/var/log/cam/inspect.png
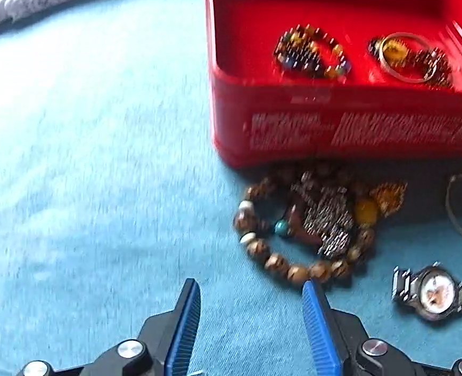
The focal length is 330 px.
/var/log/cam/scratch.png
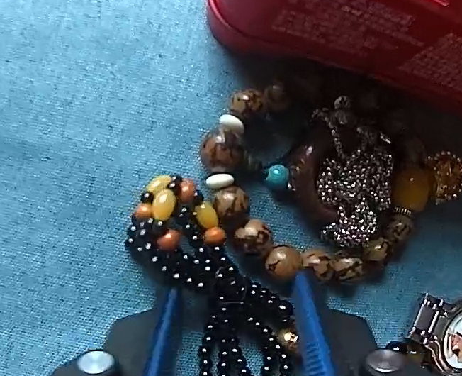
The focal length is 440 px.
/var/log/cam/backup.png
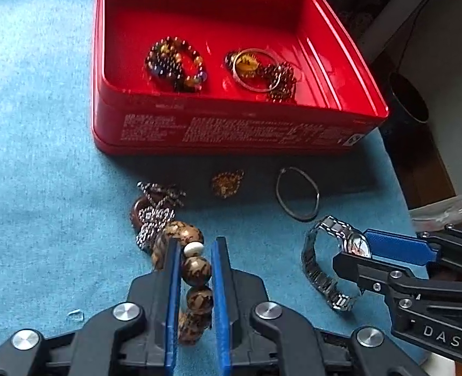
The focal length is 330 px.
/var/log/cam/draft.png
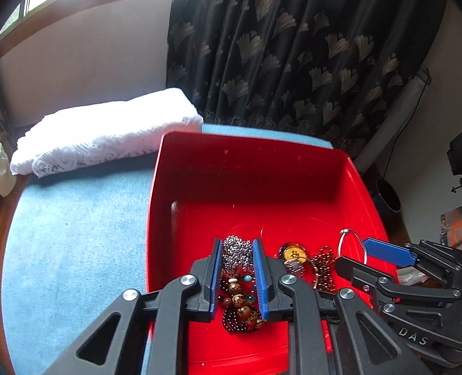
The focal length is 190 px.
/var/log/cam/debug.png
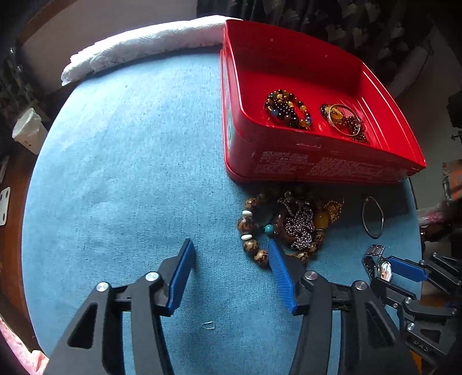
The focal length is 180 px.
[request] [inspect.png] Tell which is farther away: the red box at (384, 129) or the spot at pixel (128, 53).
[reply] the spot at pixel (128, 53)
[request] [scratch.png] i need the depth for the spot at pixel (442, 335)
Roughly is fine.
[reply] about 0.13 m
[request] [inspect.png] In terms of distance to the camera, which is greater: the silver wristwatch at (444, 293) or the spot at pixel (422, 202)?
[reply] the spot at pixel (422, 202)
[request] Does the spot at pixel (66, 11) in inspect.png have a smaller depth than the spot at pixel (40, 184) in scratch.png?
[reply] no
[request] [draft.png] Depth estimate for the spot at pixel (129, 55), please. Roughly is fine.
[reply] about 0.54 m
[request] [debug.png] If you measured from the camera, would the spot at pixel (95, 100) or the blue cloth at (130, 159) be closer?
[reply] the blue cloth at (130, 159)
